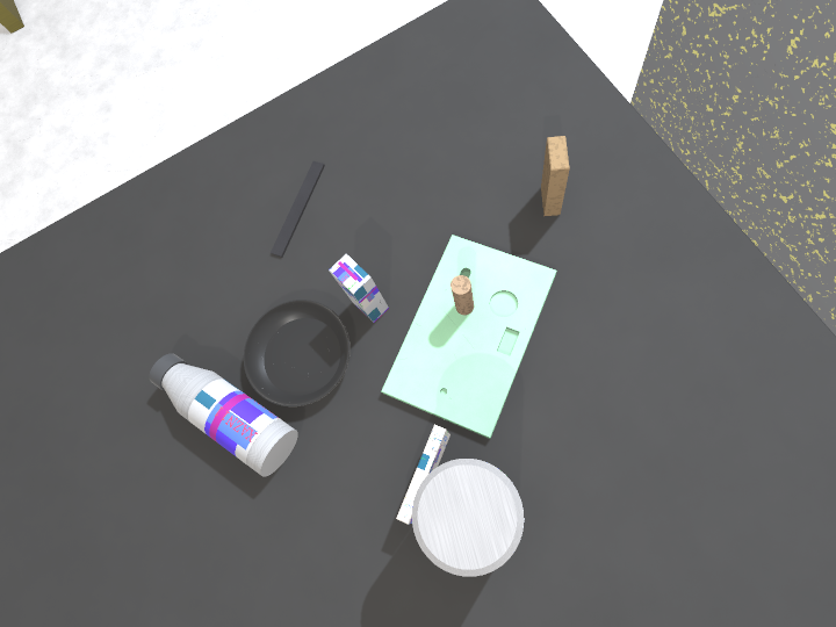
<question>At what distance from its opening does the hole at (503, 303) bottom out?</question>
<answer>3 millimetres</answer>
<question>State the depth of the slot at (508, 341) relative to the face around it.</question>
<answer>5 millimetres</answer>
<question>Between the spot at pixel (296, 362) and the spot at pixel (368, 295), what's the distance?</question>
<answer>99 millimetres</answer>
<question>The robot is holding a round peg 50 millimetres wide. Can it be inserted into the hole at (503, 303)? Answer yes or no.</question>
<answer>No</answer>
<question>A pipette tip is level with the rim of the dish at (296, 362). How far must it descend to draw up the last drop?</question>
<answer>16 millimetres</answer>
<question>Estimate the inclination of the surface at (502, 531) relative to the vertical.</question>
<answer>90°</answer>
